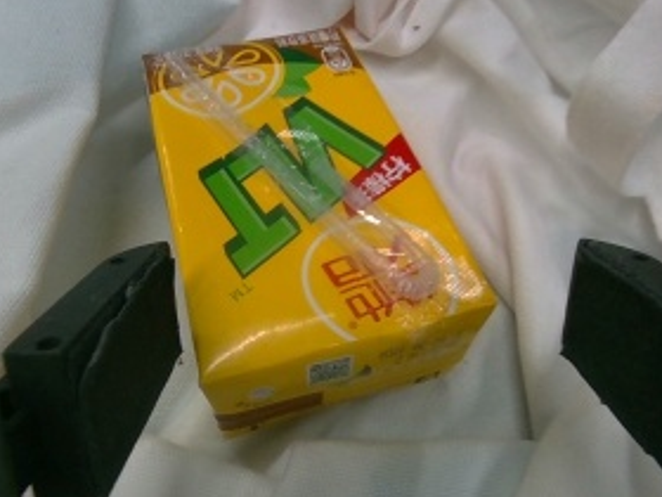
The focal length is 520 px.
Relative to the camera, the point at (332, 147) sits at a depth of 5 inches.
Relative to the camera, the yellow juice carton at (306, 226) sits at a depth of 5 inches.
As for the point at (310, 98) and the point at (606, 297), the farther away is the point at (310, 98).
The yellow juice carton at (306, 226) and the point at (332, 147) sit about 1 inch from each other.
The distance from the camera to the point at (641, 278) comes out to 3 inches.
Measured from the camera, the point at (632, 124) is 5 inches away.
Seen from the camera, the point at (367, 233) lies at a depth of 5 inches.
